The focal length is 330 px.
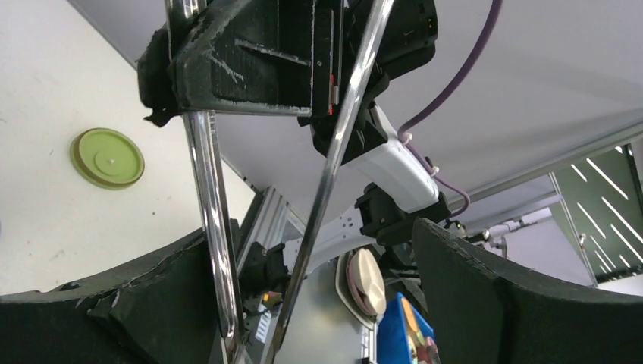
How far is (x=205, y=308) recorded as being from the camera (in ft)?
0.364

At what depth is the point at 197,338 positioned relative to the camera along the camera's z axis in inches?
4.09

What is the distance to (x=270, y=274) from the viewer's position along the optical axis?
25.36 inches

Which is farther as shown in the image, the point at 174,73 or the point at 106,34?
the point at 106,34

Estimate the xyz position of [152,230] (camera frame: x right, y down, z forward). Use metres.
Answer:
(-0.317, 0.082, 0.597)

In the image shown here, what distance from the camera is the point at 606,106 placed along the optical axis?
73.2 centimetres

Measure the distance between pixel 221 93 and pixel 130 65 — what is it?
779 millimetres

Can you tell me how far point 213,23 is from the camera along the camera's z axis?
103 mm

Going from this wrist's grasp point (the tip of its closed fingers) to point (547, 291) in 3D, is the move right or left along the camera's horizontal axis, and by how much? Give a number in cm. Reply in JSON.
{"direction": "right", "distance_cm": 4.8}

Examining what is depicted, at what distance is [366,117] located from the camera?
0.303 metres

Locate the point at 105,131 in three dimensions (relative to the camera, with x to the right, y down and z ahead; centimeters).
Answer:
(-39.6, -9.7, 58.7)

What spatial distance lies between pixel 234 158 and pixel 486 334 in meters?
0.861

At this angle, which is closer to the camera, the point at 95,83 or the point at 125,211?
the point at 125,211

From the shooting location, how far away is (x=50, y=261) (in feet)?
1.464

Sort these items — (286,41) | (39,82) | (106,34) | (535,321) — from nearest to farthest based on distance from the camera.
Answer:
(535,321)
(286,41)
(39,82)
(106,34)

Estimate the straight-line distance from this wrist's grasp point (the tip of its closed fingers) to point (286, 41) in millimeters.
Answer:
87

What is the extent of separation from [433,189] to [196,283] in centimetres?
36.7

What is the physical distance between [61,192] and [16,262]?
119 millimetres

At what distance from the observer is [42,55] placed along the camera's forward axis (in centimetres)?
56.3

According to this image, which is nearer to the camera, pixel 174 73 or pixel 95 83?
pixel 174 73

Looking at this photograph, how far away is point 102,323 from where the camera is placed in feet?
0.199

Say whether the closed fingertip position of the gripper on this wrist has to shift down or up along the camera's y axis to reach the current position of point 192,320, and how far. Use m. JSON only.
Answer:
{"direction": "down", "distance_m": 0.023}

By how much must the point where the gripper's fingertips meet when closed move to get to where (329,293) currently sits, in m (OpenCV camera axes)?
(0.013, 0.283, 0.770)

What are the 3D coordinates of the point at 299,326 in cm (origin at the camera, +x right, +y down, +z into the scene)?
(-6.0, 32.2, 74.9)

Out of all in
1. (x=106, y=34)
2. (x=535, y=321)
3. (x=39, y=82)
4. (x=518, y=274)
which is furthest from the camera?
(x=106, y=34)

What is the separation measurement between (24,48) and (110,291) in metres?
0.707

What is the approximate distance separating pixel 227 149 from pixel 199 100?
803 mm
